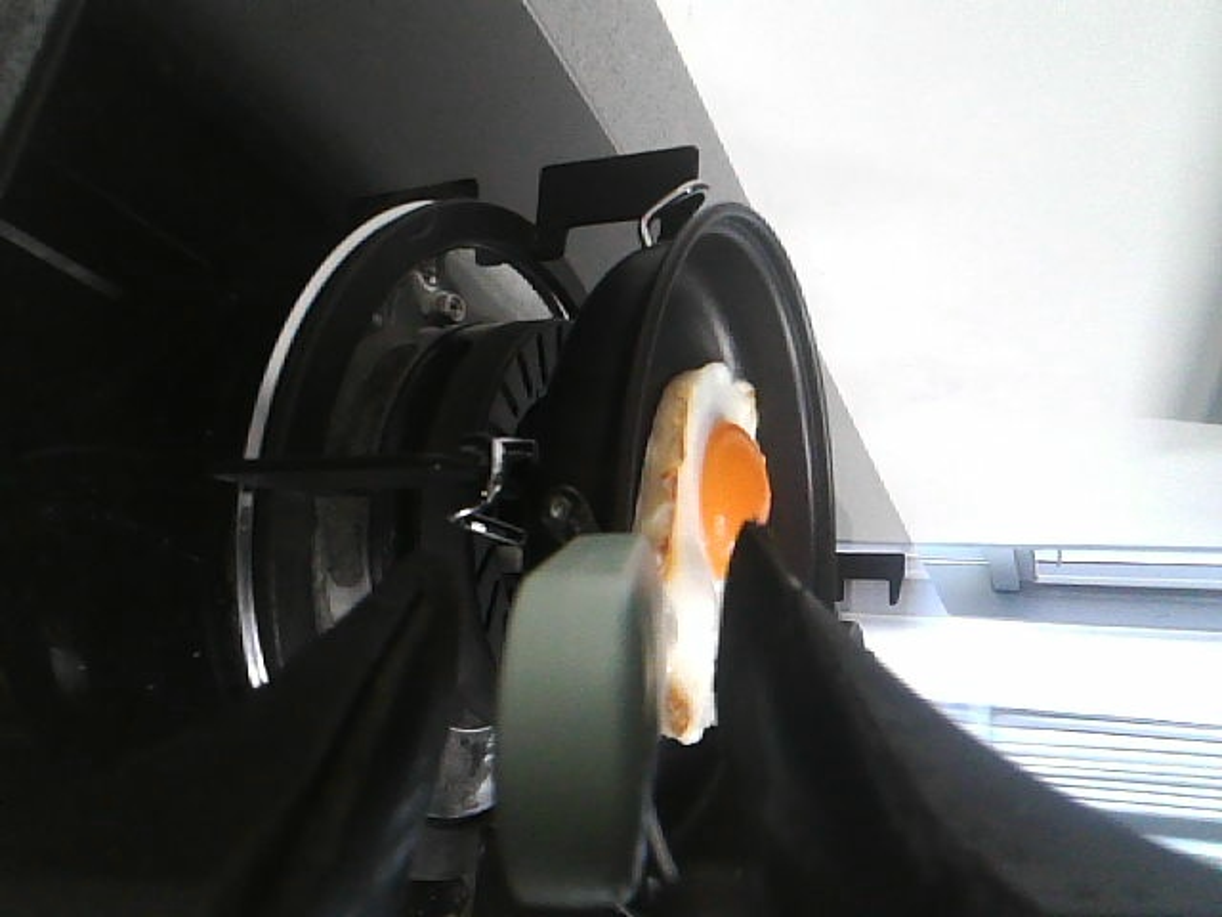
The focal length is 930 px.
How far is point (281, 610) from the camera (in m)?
0.194
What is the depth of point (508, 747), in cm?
9.2
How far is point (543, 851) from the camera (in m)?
0.092
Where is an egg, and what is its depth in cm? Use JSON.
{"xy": [707, 488], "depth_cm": 24.6}
